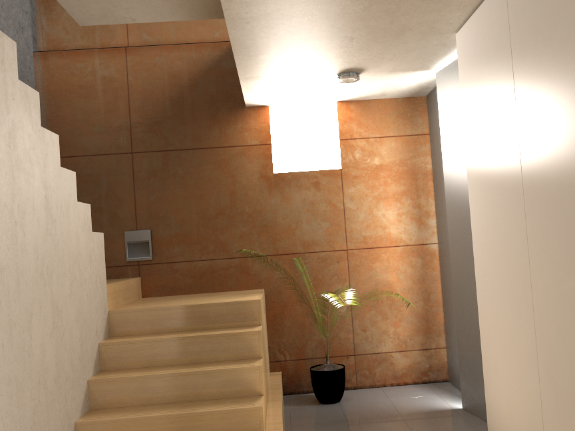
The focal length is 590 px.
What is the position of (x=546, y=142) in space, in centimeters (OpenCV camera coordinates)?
(111, -32, 251)

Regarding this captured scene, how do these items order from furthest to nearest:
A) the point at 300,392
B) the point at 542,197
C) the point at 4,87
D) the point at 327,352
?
the point at 300,392, the point at 327,352, the point at 4,87, the point at 542,197

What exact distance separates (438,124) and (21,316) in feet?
11.5

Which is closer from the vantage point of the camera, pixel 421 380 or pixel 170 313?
pixel 170 313

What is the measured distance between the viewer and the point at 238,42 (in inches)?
141

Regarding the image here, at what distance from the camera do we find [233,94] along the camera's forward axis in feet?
17.1

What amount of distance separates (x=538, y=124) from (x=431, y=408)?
8.40 feet

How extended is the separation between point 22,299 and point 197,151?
261 centimetres

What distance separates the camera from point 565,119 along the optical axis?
2.33m

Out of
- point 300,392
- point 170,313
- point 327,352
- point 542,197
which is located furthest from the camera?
point 300,392

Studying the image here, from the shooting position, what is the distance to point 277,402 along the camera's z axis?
4.08 meters

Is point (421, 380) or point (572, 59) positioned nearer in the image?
point (572, 59)

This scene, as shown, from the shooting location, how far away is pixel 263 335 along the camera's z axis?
4276mm

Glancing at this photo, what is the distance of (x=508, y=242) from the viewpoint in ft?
9.81

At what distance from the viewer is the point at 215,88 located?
520 centimetres

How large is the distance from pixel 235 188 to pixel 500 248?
2632 mm

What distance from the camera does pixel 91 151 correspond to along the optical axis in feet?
16.9

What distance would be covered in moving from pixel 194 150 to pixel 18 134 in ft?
7.74

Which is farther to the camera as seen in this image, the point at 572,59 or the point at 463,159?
the point at 463,159

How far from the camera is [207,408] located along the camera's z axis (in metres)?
3.41

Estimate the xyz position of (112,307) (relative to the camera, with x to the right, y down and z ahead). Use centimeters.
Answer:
(-124, 65, 420)

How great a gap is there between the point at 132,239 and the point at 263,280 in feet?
3.88

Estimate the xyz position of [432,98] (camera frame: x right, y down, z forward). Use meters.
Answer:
(1.24, -1.01, 5.03)
